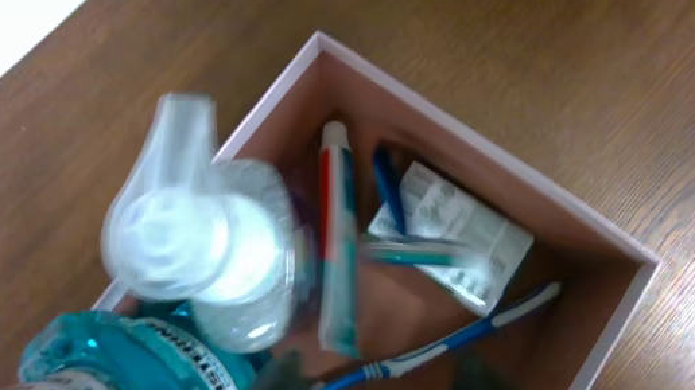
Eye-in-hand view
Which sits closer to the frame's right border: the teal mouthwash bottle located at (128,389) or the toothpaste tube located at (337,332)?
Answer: The toothpaste tube.
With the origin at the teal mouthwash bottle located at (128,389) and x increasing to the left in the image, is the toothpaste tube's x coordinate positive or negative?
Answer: Negative.
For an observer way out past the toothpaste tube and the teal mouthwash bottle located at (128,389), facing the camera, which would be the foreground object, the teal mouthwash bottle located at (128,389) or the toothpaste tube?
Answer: The toothpaste tube.
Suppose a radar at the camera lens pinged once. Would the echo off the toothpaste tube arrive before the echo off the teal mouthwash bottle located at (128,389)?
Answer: No.
